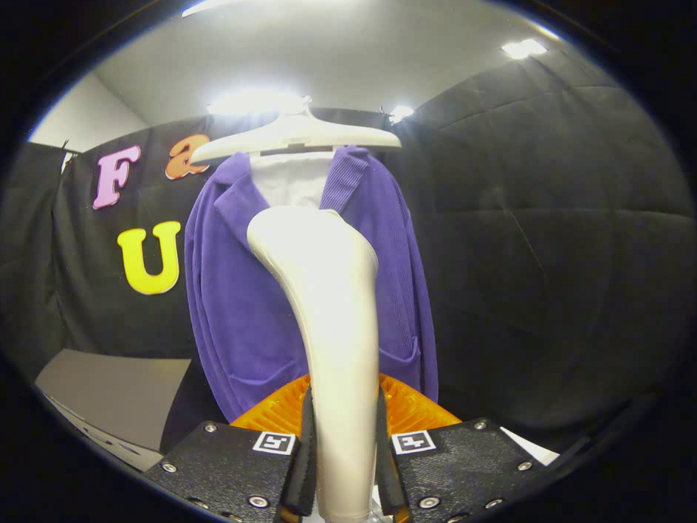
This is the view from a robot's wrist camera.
Checking: how far is the surface at <324, 436> from my camera right now?
About 8.3 cm.

I need the actual distance from the surface at <234, 367> to the surface at <512, 385>, not the on-screen one.
About 76.7 cm.

Estimate the camera's range to the surface at <512, 385>.
About 52.7 cm.

Camera-to-surface at <323, 365> range?
About 10.6 cm.

How far does the surface at <380, 272> lie from the point of view of this shot?
About 35.8 cm.

distance from camera to the surface at <234, 367>?
About 33.3 cm.

Between the surface at <435, 256> and the surface at <506, 134>, which is further from where the shot was taken?
The surface at <435, 256>.

